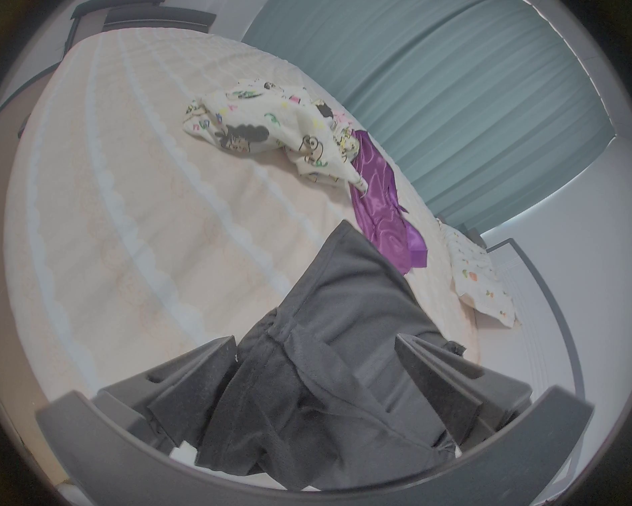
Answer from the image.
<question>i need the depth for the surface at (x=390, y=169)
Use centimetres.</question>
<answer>38.3 cm</answer>
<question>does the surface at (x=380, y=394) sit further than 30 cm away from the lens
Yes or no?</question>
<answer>No</answer>
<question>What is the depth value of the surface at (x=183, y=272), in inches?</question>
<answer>4.2 in</answer>
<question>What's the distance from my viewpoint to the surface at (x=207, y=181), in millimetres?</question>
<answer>146 mm</answer>
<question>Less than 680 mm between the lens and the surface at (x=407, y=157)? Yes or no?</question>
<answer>No</answer>
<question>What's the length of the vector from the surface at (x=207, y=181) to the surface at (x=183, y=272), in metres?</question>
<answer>0.094 m</answer>
